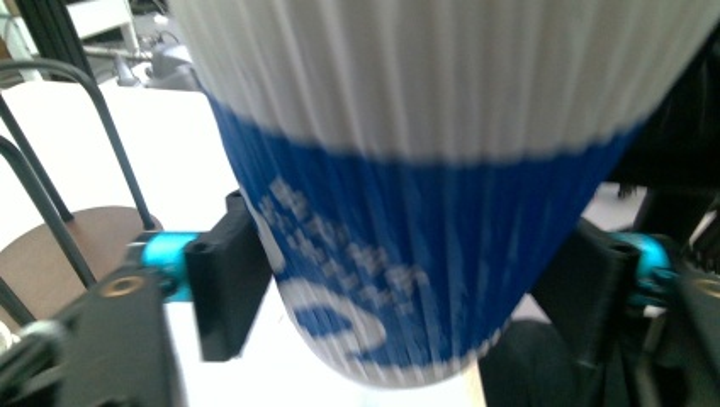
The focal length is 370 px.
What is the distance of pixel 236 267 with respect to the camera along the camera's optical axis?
0.08m

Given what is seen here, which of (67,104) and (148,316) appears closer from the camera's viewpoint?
(148,316)

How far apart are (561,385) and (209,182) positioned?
0.37 metres

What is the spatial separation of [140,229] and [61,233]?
0.09 m

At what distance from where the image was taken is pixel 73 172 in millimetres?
354

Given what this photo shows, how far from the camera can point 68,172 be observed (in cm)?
35.4

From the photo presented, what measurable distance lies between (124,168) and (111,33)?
9.096ft

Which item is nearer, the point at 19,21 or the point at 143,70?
the point at 19,21

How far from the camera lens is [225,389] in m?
0.20

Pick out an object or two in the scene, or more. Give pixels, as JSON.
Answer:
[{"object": "paper cup", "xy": [425, 211]}]

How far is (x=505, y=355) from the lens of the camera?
1.142ft

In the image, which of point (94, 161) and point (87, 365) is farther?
point (94, 161)

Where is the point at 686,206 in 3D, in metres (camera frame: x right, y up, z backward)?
(0.304, -0.002, -0.340)

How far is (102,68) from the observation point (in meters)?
2.08

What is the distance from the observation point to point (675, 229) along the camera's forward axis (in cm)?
35.9

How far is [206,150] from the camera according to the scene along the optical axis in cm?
39.7

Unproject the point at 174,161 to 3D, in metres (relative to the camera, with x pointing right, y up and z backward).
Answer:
(-0.191, 0.042, -0.376)

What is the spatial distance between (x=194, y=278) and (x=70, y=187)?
1.157ft
